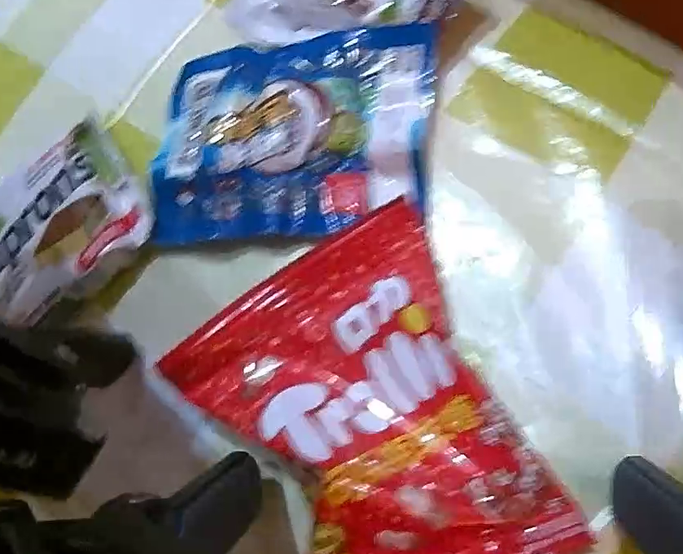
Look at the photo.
Question: What depth would a depth sensor at the camera report for pixel (75, 85)?
[A] 22.4 cm [B] 37.2 cm [C] 13.5 cm
Answer: [A] 22.4 cm

Question: distance from camera to pixel (423, 194)?
[A] 9.0 cm [B] 17.2 cm
Answer: [B] 17.2 cm

Question: Please report the distance between the lens and pixel (152, 266).
[A] 9.9 cm [B] 19.1 cm [C] 36.7 cm [D] 5.2 cm
Answer: [B] 19.1 cm

Question: Depth estimate for pixel (268, 458), please.
[A] 4.0 cm [B] 33.3 cm [C] 16.4 cm [D] 8.1 cm
Answer: [C] 16.4 cm

